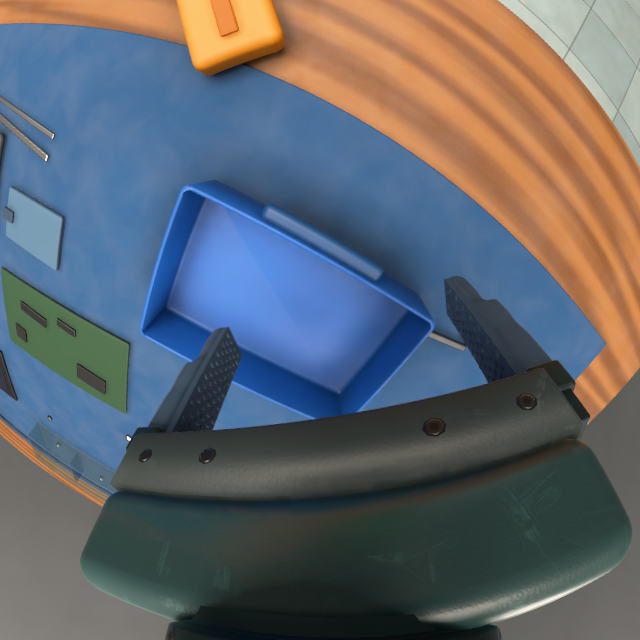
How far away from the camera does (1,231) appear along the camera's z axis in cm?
20.6

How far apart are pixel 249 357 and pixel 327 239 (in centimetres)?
12.9

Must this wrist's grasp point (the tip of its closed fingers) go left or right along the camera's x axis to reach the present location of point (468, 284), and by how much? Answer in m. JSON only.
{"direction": "right", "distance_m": 0.058}

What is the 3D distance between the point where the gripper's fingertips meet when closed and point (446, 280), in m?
0.057

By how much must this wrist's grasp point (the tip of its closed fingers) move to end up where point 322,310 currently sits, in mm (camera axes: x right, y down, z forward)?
(-6, -7, 84)

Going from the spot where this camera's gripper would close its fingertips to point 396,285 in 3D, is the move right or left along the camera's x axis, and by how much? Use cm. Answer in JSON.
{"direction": "right", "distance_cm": 4.4}

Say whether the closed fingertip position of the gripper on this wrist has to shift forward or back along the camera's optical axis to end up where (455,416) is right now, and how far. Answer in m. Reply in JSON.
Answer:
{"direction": "back", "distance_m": 0.097}

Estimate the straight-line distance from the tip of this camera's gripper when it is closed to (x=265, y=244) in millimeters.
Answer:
93

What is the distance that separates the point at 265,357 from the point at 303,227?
5.16 inches

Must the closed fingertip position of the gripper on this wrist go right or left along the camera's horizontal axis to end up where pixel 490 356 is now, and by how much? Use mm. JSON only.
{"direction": "right", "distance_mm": 50}

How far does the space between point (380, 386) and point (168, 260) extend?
0.575 feet

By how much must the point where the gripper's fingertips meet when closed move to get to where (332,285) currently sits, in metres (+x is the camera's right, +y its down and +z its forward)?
(0.001, -0.025, 0.074)

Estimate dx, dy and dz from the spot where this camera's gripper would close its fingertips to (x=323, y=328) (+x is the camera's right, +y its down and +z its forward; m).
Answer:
(-0.005, 0.007, 0.092)

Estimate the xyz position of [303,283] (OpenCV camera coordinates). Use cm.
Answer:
(-1.2, -2.7, 22.6)

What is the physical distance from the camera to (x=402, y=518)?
0.040 meters

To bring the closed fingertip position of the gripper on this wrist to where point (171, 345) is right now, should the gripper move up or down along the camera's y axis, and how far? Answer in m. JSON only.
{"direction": "down", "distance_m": 0.019}

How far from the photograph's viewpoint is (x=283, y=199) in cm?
19.9

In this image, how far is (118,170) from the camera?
186 millimetres

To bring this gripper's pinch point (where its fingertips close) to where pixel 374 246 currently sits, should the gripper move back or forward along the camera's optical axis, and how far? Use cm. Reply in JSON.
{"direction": "forward", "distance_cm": 6.1}

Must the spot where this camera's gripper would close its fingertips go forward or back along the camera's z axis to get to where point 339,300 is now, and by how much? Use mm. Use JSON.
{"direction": "forward", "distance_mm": 79}
